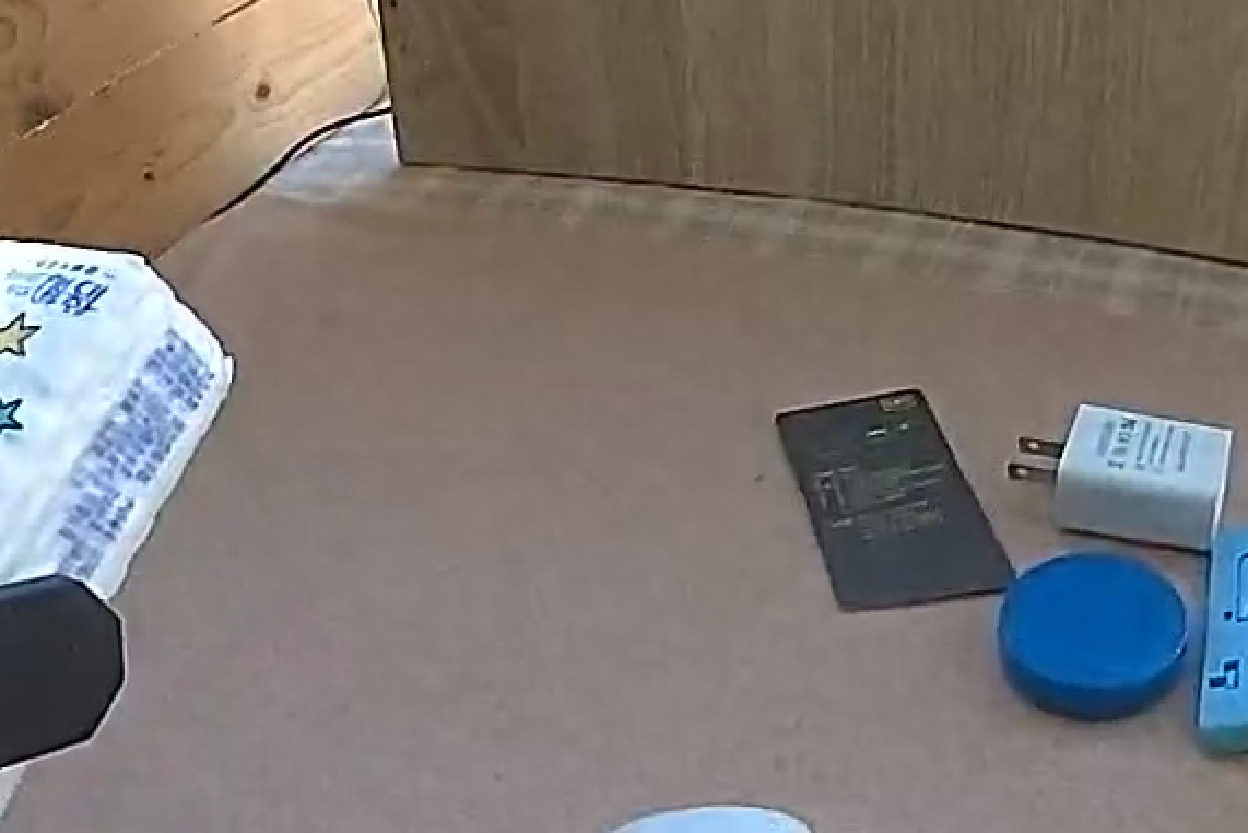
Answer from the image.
**Looking at a see-through print of this image from behind, is the star-patterned tissue pack to the right or left of the blue cap at x=1085, y=632? Format: JSON**
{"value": "right"}

**Hit the star-patterned tissue pack from its right side, as seen in the image: would it move toward the picture's middle? Format: JSON**
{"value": "no"}

**In photo terms, if a rope tied to the blue cap at x=1085, y=632 is pulled leftwards, does the blue cap at x=1085, y=632 move away from the centre or toward the centre? Format: JSON**
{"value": "toward the centre"}

